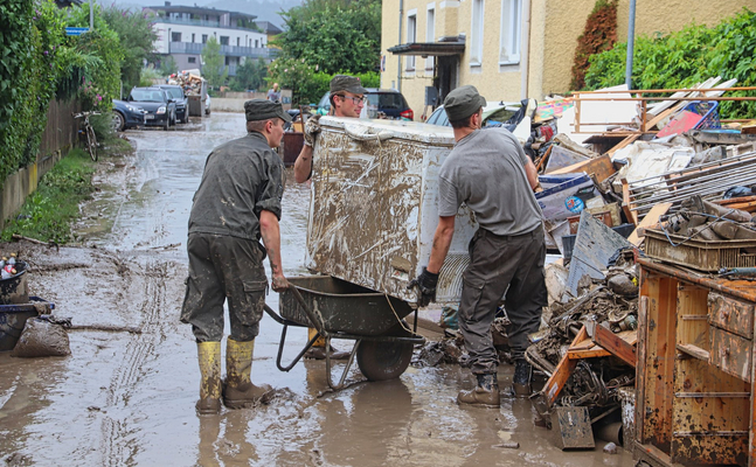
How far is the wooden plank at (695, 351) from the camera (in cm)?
357.0
